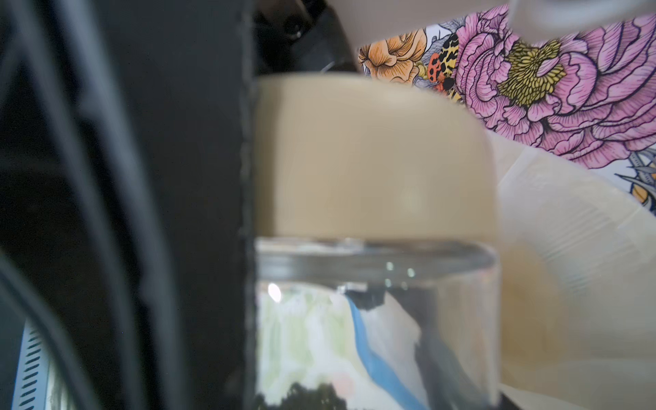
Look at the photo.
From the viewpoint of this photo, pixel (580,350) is 0.210m away.
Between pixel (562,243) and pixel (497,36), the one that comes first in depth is pixel (562,243).
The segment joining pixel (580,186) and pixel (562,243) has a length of 0.064m.
